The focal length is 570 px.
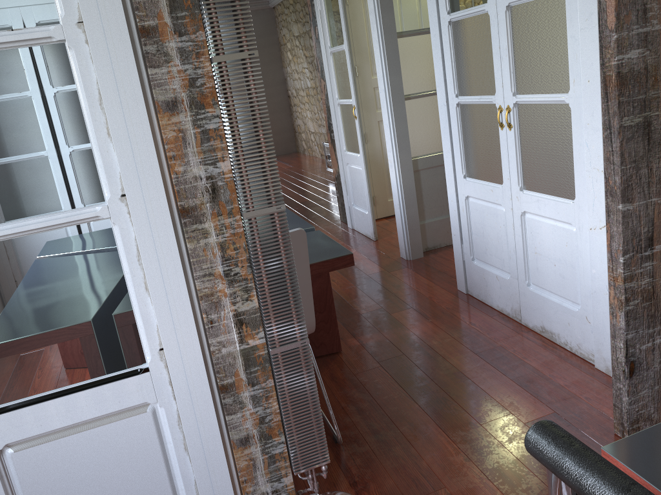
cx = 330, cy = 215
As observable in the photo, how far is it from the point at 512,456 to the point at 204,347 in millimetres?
1208

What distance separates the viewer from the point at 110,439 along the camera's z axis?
154cm

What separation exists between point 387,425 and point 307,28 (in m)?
7.93

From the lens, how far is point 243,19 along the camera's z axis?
1.41m

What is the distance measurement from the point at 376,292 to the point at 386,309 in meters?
0.29

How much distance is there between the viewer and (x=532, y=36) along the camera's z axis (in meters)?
2.45

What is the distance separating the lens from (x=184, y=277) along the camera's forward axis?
4.98 ft

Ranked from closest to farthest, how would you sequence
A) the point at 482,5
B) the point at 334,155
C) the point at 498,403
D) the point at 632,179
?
the point at 632,179, the point at 498,403, the point at 482,5, the point at 334,155

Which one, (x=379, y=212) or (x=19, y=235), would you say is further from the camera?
(x=379, y=212)

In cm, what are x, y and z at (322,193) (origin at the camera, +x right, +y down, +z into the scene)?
(-10, -27, 707)

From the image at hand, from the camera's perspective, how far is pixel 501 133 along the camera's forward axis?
2.79 meters

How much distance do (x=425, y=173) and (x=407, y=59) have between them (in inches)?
32.8

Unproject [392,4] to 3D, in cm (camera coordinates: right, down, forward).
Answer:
(42, -141, 381)

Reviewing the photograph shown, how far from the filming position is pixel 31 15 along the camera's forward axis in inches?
51.5

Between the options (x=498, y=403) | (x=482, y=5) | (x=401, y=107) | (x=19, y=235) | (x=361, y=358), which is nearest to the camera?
(x=19, y=235)

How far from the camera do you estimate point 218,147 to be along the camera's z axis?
4.79ft

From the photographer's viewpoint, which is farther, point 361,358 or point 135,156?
point 361,358

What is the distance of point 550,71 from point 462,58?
676 mm

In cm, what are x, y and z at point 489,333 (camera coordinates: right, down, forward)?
(82, 61, 294)

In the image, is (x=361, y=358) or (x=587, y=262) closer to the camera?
(x=587, y=262)

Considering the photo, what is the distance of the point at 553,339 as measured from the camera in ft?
9.03

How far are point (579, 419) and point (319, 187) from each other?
5.51 metres

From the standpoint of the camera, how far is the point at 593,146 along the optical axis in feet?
7.28
